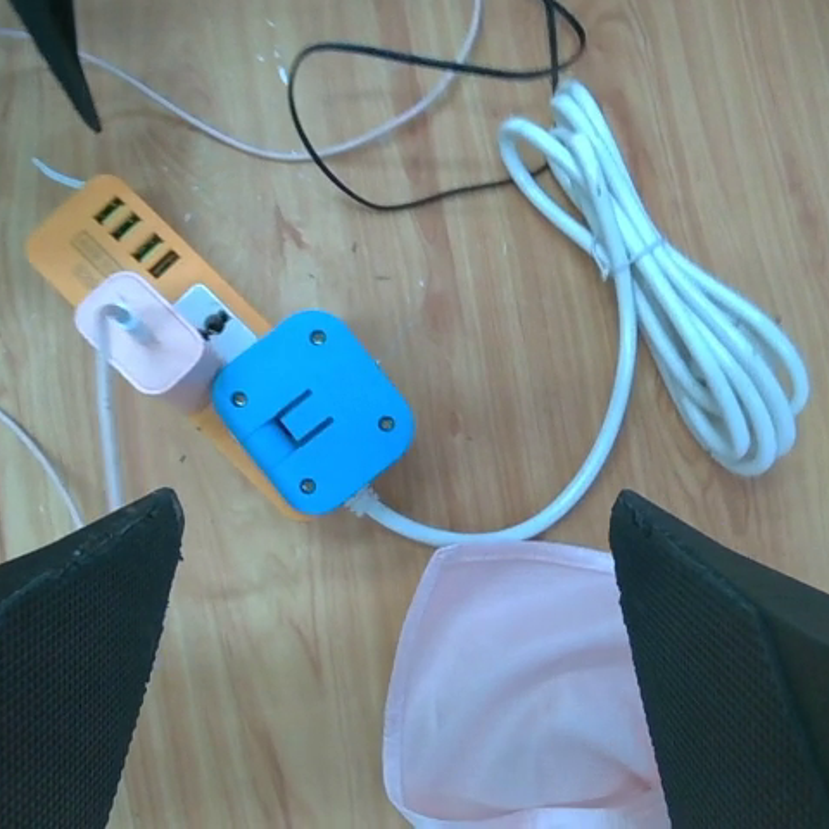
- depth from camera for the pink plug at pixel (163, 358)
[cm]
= 24.2
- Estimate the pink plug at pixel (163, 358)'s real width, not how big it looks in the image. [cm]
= 2.7
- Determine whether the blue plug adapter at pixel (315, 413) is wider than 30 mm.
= Yes
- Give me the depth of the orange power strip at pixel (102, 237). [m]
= 0.290
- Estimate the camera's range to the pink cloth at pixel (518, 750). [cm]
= 30.0
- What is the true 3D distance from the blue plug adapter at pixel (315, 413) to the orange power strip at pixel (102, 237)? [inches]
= 4.5
